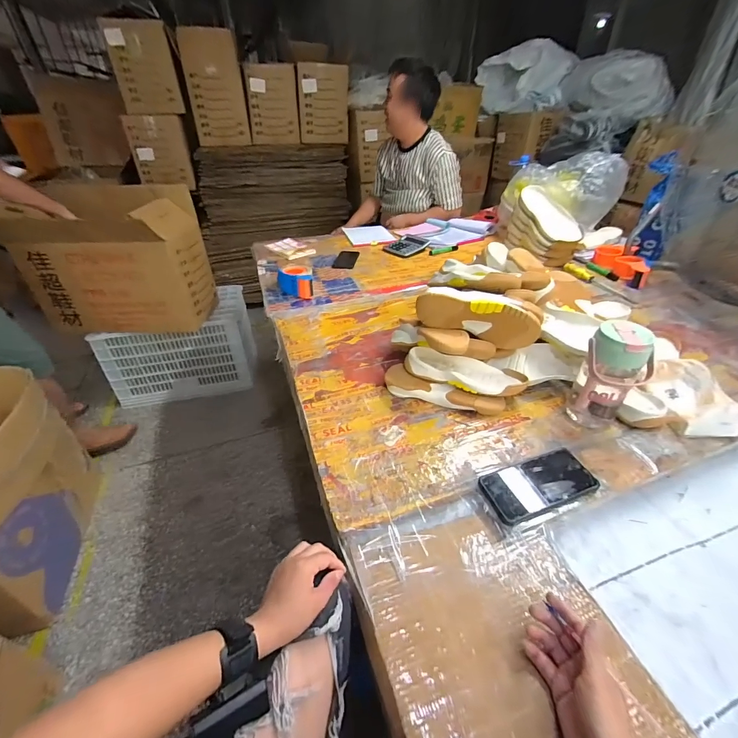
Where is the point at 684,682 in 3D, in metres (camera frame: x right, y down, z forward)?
(0.348, 0.346, 0.404)

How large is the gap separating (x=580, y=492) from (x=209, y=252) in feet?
8.383

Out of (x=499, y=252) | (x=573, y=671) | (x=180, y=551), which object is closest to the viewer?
(x=573, y=671)

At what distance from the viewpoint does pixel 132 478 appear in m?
1.461

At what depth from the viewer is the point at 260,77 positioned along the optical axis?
82.19 inches

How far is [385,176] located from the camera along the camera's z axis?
1843 mm

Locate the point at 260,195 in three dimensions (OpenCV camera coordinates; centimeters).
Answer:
(-71.2, -113.9, 240.3)

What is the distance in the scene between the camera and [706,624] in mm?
471

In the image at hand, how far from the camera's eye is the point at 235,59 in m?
1.997

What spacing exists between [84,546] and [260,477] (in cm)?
59.6

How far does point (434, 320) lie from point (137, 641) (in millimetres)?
1192

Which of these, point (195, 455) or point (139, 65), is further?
point (139, 65)

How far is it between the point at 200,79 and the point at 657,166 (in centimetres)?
227.0

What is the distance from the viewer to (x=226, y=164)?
228.0cm

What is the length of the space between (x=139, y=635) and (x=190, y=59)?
102.59 inches

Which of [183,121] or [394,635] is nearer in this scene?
[394,635]

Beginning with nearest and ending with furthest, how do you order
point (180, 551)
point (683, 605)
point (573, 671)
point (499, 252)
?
1. point (573, 671)
2. point (683, 605)
3. point (499, 252)
4. point (180, 551)

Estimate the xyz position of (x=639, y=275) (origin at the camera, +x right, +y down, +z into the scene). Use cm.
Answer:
(82.8, -28.4, 112.0)

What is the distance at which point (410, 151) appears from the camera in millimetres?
1698

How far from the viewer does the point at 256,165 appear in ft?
7.617

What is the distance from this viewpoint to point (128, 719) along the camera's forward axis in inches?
10.35

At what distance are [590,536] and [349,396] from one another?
45.9 centimetres

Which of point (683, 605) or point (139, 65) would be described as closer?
point (683, 605)
